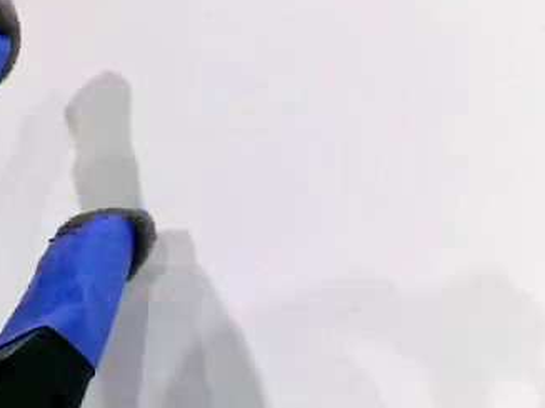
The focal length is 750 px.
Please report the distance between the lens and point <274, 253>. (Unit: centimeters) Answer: 14.9 cm or so.
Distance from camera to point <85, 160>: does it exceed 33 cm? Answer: no
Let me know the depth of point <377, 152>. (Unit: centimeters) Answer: I'd say 13.8 cm.
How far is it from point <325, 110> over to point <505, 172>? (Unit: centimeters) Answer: Straight line: 3.3 cm.
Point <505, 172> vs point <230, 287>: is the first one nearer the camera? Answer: yes
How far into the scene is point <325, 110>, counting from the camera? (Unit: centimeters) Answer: Roughly 14.2 cm.
